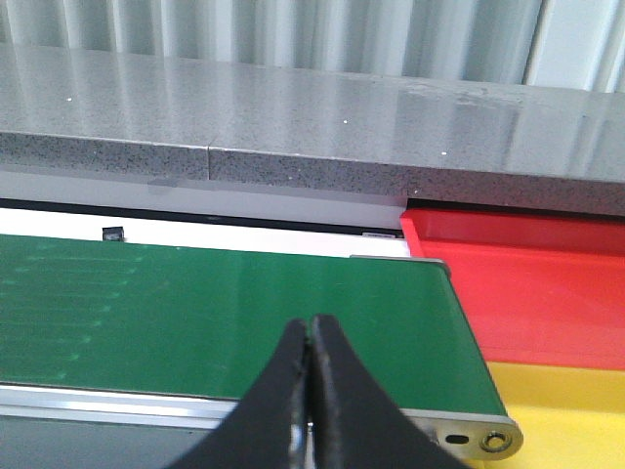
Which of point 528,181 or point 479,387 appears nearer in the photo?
point 479,387

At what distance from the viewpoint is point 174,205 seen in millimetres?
566

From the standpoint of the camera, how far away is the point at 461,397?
25.4 centimetres

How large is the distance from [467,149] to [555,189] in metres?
0.106

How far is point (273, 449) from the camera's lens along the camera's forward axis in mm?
65

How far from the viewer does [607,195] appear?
0.506 meters

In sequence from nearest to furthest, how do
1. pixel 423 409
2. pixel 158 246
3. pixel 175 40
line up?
1. pixel 423 409
2. pixel 158 246
3. pixel 175 40

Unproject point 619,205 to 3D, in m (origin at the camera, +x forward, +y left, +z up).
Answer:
(0.510, -0.326, 0.018)

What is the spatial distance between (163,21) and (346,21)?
353mm

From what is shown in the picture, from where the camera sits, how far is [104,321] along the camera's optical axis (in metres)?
0.291

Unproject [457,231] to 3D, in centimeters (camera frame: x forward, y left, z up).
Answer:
(54.4, -16.7, -0.9)

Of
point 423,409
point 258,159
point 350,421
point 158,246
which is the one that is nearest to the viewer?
point 350,421

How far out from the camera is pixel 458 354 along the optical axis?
283mm

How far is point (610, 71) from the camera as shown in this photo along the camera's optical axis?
3.070ft

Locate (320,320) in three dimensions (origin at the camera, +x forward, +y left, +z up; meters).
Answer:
(0.114, -0.003, -0.023)

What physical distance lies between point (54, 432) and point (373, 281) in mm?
213

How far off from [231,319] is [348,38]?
780 millimetres

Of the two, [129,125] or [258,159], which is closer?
[258,159]

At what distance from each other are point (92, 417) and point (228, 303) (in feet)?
0.327

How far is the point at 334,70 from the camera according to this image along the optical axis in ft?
3.164

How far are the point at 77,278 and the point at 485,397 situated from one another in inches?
10.48

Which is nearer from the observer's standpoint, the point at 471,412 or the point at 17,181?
the point at 471,412

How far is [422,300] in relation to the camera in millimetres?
329
